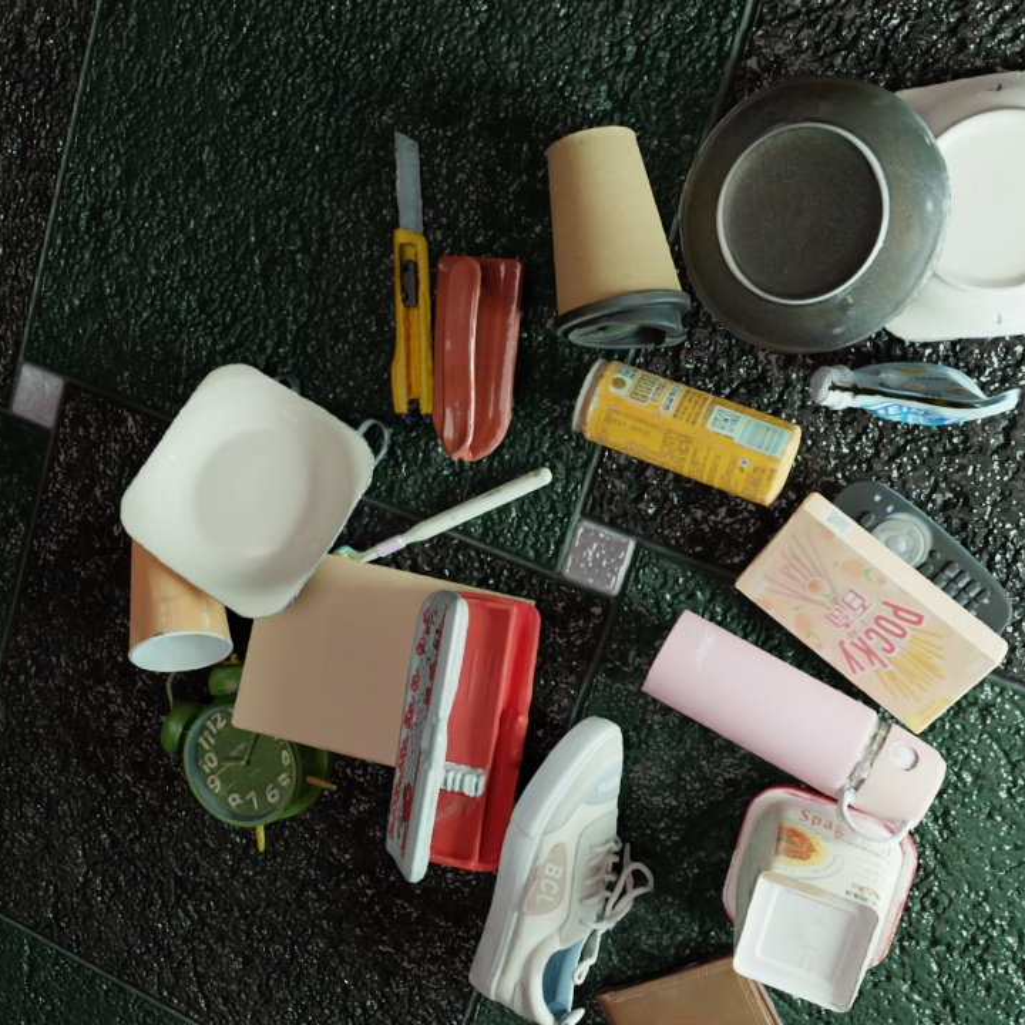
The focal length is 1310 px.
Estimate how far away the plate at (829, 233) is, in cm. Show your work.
Edges: (814, 77), (814, 354)
Physical size parallel to the image plane ≈ 17.9 cm
Size in the image = 354 − 77 = 277 px
Distance from the camera = focal length × physical size / size in the image = 1310 × 17.9 / 277 = 84.7 cm
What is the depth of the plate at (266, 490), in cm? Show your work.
Edges: (314, 402), (192, 585)
Physical size parallel to the image plane ≈ 16.7 cm
Size in the image = √((314 − 192)² + (585 − 402)²) = 220 px
Distance from the camera = focal length × physical size / size in the image = 1310 × 16.7 / 220 = 99.4 cm
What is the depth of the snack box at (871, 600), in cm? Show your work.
Edges: (776, 533), (970, 690)
Physical size parallel to the image plane ≈ 16.5 cm
Size in the image = √((970 − 776)² + (690 − 533)²) = 250 px
Distance from the camera = focal length × physical size / size in the image = 1310 × 16.5 / 250 = 86.5 cm
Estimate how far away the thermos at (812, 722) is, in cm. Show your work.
Edges: (659, 649), (927, 812)
Physical size parallel to the image plane ≈ 21.2 cm
Size in the image = √((927 − 659)² + (812 − 649)²) = 314 px
Distance from the camera = focal length × physical size / size in the image = 1310 × 21.2 / 314 = 88.4 cm
